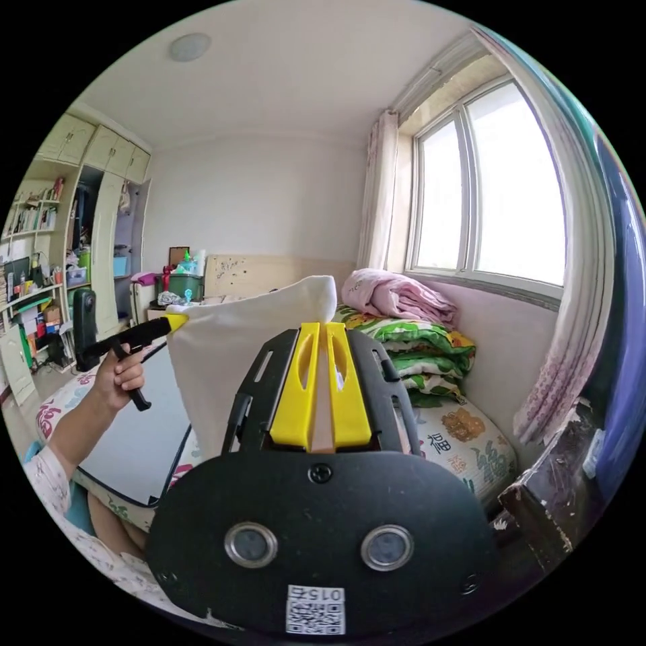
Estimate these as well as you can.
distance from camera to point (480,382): 3.2 ft
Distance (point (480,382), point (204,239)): 11.9 ft
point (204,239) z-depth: 7.8 ft
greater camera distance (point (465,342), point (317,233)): point (317,233)
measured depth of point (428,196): 5.6 ft
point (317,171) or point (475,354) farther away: point (317,171)
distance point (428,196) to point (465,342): 6.0 ft
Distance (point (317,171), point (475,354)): 10.5 ft
